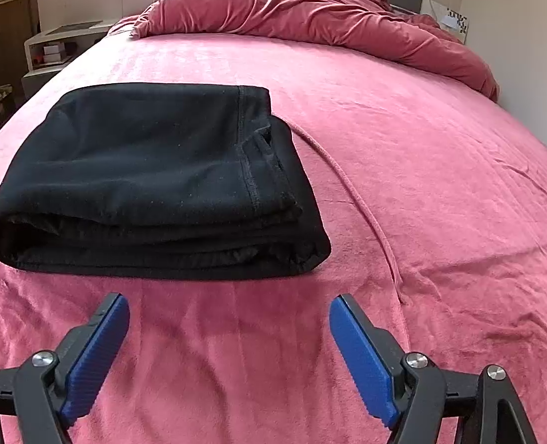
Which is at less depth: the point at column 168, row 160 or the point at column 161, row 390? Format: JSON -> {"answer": "point at column 161, row 390"}
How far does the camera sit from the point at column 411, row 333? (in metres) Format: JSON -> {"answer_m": 0.233}
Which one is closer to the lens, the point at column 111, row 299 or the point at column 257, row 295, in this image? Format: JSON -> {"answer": "point at column 111, row 299"}
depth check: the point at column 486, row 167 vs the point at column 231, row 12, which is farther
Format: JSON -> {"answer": "point at column 231, row 12"}
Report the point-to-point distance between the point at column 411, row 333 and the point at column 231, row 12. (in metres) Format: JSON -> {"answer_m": 1.040}
